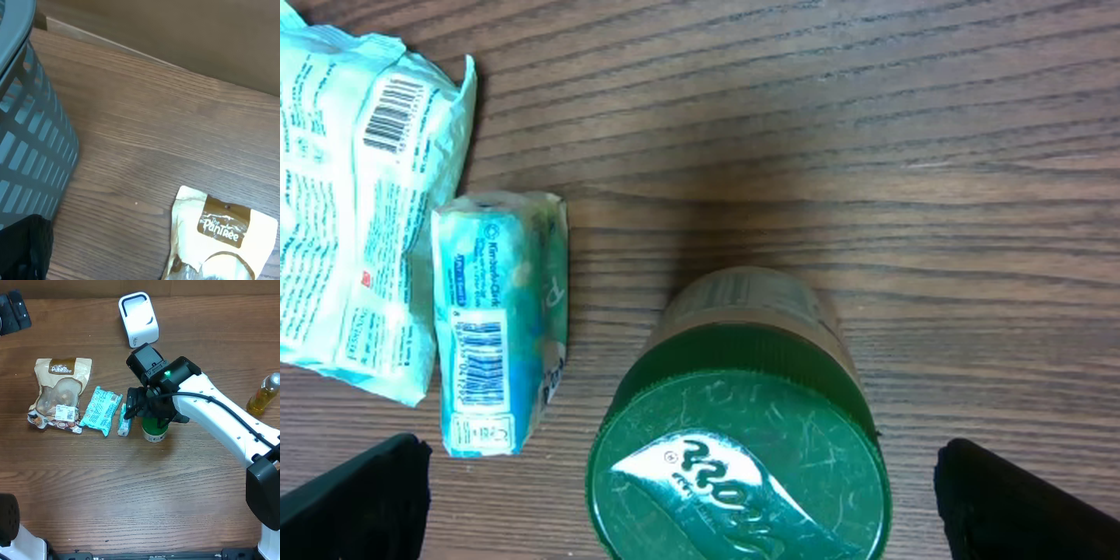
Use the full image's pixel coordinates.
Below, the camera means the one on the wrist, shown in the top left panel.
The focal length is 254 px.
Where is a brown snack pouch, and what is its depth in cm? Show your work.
Position in the image: (220, 241)
Opposite edges: (170, 232), (273, 247)
Apparent size = √((273 − 170)² + (247 − 232)²) = 104 px
Physical size ≈ 15.0 cm
Distance from the camera = focal length × physical size ÷ apparent size = 254 × 15.0 ÷ 104 = 36.6 cm
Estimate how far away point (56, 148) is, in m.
0.300
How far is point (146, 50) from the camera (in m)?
0.497
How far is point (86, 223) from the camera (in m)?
0.379
